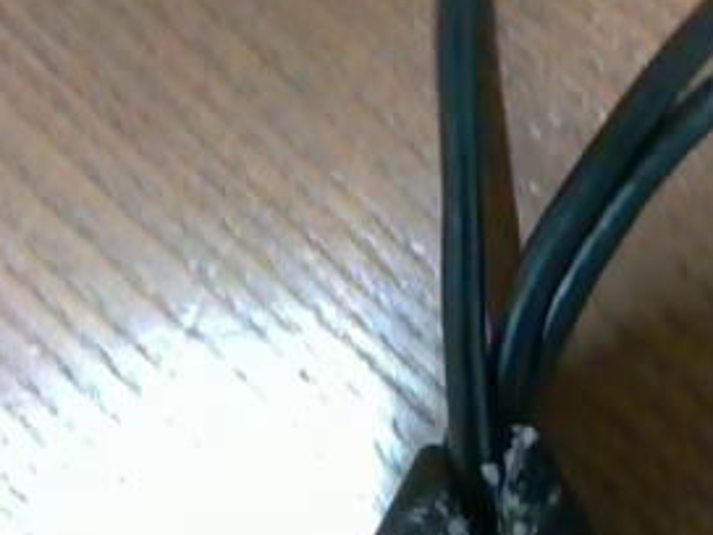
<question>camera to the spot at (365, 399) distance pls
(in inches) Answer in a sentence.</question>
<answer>The distance from the camera to the spot at (365, 399) is 4.0 in.</answer>
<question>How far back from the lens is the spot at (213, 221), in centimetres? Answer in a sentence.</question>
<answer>From the lens, the spot at (213, 221) is about 10.3 cm away.</answer>
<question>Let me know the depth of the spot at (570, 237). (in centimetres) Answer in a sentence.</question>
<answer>From the viewpoint of this photo, the spot at (570, 237) is 9.2 cm away.</answer>
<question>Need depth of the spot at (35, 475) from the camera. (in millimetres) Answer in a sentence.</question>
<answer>From where the picture was taken, the spot at (35, 475) is about 111 mm away.</answer>
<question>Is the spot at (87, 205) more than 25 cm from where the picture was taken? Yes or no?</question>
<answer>No.</answer>
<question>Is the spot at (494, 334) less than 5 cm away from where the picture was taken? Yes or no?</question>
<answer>No.</answer>
